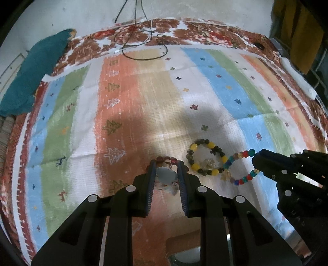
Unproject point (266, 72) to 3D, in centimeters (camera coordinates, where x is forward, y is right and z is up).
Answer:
(44.0, 51.8, 32.9)

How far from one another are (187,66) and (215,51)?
25.8 cm

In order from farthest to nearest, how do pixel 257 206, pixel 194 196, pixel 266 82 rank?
pixel 266 82, pixel 257 206, pixel 194 196

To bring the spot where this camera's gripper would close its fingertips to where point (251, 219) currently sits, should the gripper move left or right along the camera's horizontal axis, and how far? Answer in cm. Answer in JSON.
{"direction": "right", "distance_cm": 4.8}

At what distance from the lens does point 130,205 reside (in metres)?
0.07

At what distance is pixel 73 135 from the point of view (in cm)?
23.8

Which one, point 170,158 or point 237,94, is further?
point 237,94

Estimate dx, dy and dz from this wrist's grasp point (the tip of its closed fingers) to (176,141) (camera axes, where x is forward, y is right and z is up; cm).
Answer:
(11.4, 2.0, 2.2)

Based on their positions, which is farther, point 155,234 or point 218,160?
point 218,160

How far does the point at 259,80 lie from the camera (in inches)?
15.12

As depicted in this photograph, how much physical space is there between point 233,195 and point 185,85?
29.1 cm

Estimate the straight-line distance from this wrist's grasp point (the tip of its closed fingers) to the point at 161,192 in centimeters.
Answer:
9.3

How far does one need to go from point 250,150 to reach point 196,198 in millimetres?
106

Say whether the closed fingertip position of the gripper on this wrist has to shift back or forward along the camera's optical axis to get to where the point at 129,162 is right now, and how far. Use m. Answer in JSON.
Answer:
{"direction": "forward", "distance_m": 0.090}

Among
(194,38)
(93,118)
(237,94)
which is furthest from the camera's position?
(194,38)

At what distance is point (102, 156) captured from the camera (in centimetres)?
22.0

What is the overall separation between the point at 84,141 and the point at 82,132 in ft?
0.08

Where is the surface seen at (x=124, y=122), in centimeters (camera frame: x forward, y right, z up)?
(26.0, -9.0, 2.6)

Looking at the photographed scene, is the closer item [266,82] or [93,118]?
[93,118]

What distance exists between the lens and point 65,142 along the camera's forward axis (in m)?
0.23

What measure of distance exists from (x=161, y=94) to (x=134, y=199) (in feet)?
0.89

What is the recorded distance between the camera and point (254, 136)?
253 mm

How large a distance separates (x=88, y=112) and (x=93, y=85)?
4.40 inches

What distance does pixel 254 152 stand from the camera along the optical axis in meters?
0.13

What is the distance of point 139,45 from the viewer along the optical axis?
447mm

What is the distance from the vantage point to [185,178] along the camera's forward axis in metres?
0.09

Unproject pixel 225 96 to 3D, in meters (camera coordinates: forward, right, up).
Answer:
(0.310, 0.165, 0.107)
